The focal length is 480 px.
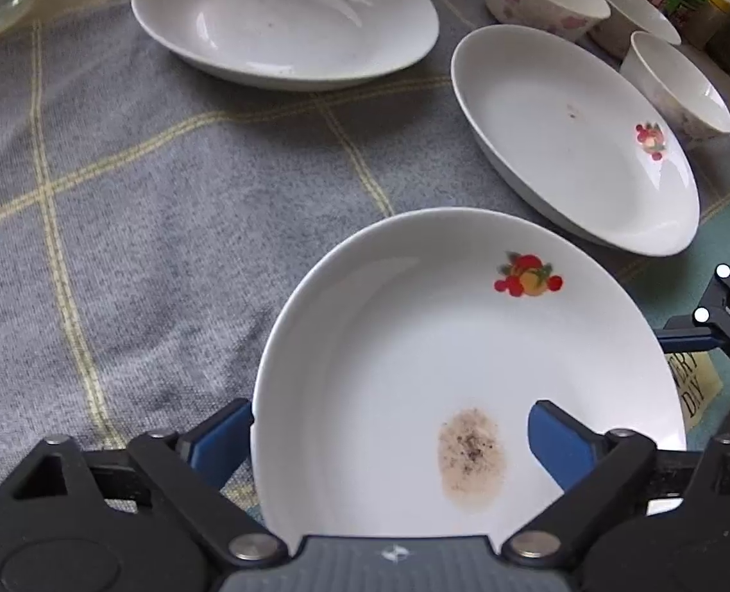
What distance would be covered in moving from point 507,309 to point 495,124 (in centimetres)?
12.0

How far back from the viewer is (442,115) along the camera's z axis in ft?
0.841

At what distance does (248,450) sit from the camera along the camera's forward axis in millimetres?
133

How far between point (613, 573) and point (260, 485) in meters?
0.096

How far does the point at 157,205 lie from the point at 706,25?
0.718 m

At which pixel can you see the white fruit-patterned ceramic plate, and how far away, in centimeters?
(433, 348), 18.6 centimeters

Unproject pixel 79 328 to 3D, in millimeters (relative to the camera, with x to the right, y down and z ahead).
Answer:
(-108, 12, 158)

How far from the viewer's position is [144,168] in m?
0.192

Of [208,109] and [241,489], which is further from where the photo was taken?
[208,109]

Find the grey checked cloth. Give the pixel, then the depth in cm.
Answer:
[79,196], 18.0 cm

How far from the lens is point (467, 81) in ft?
0.798

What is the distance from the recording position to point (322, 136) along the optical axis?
0.745ft

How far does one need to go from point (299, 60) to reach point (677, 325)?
0.240 meters

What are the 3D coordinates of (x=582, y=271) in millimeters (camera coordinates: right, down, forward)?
(95, -11, 195)

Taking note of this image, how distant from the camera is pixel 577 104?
29.3cm

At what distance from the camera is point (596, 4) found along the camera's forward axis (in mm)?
309

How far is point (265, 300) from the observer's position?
178 millimetres

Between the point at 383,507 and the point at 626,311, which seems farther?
the point at 626,311

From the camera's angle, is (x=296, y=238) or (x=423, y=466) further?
(x=296, y=238)
